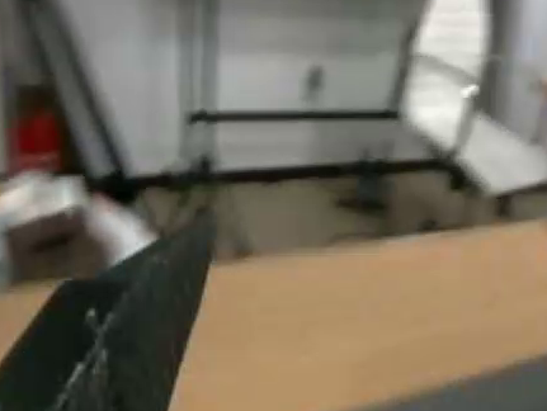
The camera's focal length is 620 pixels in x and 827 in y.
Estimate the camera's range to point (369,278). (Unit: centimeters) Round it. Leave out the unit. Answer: 72
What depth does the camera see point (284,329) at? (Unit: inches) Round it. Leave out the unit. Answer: 25
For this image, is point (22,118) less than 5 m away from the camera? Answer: yep
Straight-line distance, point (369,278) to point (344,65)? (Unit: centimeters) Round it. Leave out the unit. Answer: 256
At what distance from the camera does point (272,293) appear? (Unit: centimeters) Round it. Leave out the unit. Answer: 68
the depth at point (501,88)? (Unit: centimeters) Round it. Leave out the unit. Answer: 330
